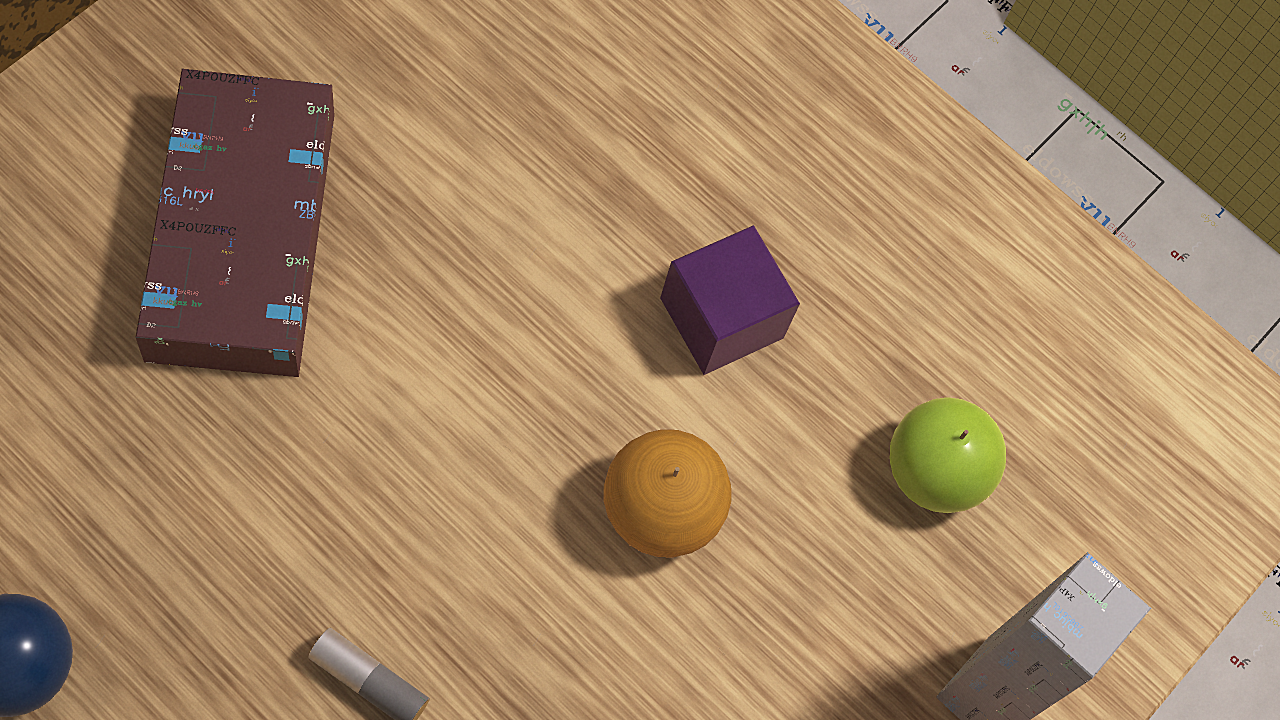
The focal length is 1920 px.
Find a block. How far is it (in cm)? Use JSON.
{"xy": [728, 299], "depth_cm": 114.7}
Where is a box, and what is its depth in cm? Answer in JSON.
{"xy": [237, 224], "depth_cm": 114.8}
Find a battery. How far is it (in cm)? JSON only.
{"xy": [367, 677], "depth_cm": 107.7}
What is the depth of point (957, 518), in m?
1.173
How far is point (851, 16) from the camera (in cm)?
130.0
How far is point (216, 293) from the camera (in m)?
1.130
